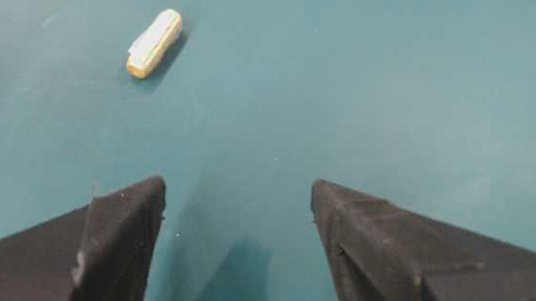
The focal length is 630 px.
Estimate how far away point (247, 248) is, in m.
0.180
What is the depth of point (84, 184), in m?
0.176
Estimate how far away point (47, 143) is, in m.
0.178
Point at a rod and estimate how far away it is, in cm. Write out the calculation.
Position in the image: (156, 42)
Edge pixels: (129, 74), (177, 12)
Size in the image = √((177 - 129)² + (74 - 12)²) = 78 px
Physical size ≈ 2.5 cm
Depth = focal length · physical size / size in the image = 630 · 2.5 / 78 = 20.2 cm
